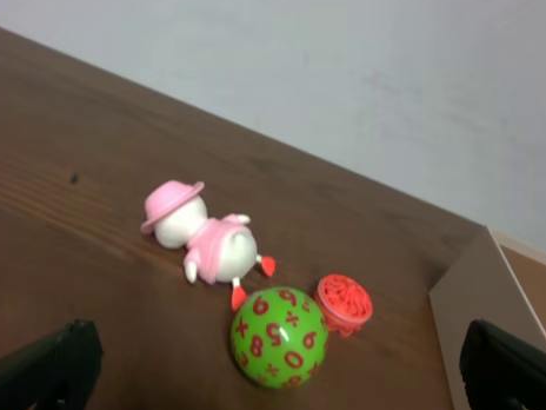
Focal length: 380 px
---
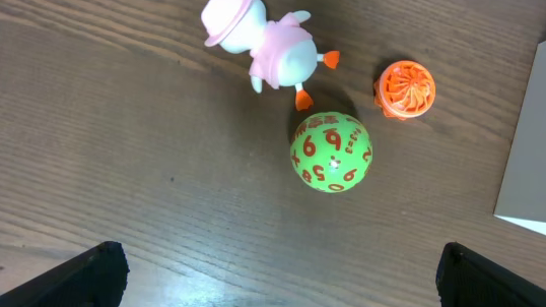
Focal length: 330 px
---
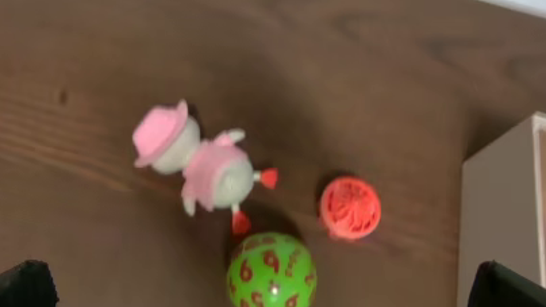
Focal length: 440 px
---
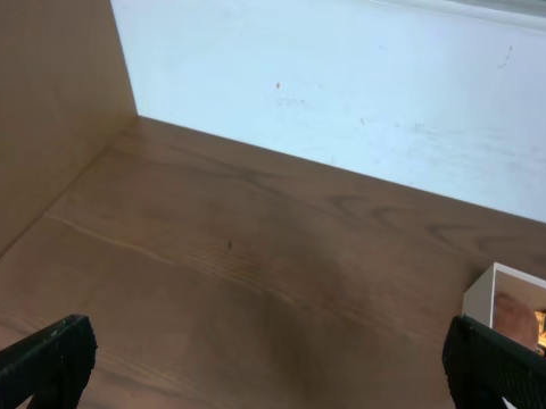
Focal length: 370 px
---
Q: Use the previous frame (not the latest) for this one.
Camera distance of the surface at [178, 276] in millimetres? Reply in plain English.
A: I'd estimate 353 millimeters.
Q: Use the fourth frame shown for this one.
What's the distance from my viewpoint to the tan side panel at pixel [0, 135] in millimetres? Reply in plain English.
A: Approximately 572 millimeters.
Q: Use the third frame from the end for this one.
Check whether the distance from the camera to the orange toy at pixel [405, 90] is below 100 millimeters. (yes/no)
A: no
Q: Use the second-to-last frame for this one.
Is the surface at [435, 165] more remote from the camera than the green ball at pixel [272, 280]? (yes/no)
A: yes
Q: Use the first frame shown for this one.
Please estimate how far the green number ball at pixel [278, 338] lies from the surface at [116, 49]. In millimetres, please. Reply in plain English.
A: About 537 millimeters, straight-line.
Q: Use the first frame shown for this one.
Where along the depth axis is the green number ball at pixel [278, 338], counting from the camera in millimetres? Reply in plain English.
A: Its depth is about 233 millimeters.
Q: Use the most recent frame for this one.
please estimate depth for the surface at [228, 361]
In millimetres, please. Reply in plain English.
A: Somewhere near 543 millimeters.
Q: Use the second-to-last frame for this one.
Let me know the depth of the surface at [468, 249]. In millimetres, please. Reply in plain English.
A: It's about 394 millimeters away.
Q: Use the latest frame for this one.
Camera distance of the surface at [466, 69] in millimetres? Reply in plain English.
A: It's about 609 millimeters away.
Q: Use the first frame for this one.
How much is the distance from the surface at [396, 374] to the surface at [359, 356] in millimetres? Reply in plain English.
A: ~34 millimeters
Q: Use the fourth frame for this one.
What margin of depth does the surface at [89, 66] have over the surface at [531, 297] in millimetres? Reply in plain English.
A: 136 millimeters farther.
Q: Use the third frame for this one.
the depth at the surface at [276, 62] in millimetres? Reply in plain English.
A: Around 462 millimeters.
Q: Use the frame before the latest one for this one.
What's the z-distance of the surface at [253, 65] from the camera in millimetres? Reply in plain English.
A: 455 millimeters or so.
